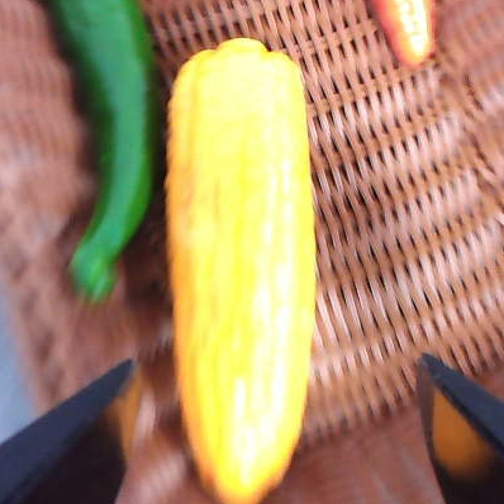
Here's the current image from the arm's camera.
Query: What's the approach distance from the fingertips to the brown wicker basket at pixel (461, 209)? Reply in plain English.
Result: Depth-wise, along the approach, the brown wicker basket at pixel (461, 209) lies in front of the fingers by 10.3 centimetres.
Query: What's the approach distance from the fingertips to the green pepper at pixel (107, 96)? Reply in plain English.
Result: Depth-wise, along the approach, the green pepper at pixel (107, 96) lies in front of the fingers by 9.6 centimetres.
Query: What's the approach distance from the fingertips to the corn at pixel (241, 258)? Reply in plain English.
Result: Depth-wise, along the approach, the corn at pixel (241, 258) lies in front of the fingers by 4.7 centimetres.
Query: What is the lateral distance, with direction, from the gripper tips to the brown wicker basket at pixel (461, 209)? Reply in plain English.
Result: The left-right offset of the brown wicker basket at pixel (461, 209) with respect to the end effector is 6.8 centimetres right.
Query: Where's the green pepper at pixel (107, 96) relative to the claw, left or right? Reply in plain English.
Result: The side of the gripper that the green pepper at pixel (107, 96) is on is the left.
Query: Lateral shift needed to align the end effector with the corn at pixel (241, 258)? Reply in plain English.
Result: The TCP must translate sideways to align with the corn at pixel (241, 258), by 1.2 centimetres left.
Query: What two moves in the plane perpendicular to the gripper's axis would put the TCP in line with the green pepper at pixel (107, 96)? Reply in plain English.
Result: To line the gripper up with the green pepper at pixel (107, 96) in its own frame, it should move 6.0 centimetres left and 4.6 centimetres up.
